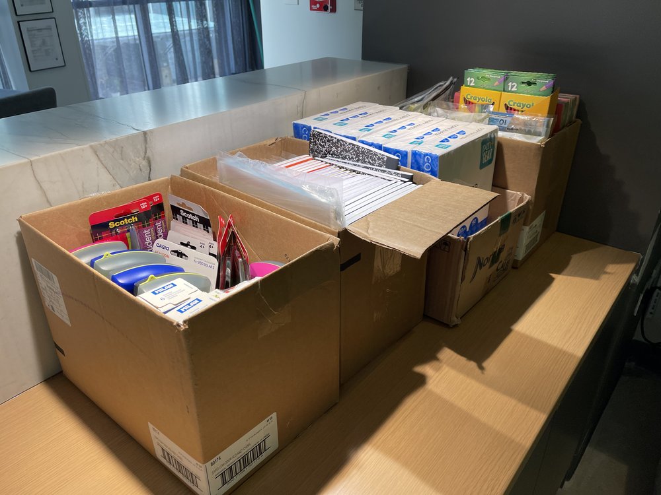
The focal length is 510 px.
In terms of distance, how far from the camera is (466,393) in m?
0.84

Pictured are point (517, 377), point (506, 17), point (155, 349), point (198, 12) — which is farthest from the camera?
point (198, 12)

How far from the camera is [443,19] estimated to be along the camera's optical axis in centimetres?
133

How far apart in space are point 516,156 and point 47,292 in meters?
0.94

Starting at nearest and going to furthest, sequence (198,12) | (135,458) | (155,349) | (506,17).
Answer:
(155,349) < (135,458) < (506,17) < (198,12)

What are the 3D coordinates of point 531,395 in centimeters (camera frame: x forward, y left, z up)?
(84, -33, -24)

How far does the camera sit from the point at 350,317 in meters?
0.82

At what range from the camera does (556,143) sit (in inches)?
44.4

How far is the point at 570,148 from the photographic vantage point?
1210 mm

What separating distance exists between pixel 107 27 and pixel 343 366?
12.2 feet

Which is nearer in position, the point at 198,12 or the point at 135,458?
the point at 135,458

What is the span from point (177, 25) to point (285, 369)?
400 cm

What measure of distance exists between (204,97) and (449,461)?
89 centimetres

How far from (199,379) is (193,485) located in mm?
193

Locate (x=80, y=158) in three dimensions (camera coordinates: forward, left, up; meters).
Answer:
(0.83, 0.41, 0.15)

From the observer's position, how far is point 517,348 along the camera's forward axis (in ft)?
3.09

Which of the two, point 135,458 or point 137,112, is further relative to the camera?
point 137,112

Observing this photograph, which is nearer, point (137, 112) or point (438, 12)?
point (137, 112)

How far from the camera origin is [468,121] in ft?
3.84

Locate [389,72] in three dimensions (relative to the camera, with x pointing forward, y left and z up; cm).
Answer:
(140, -16, 48)

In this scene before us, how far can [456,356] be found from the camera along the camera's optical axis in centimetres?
93

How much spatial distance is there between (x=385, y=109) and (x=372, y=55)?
409 mm

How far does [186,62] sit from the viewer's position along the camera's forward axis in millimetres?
4172
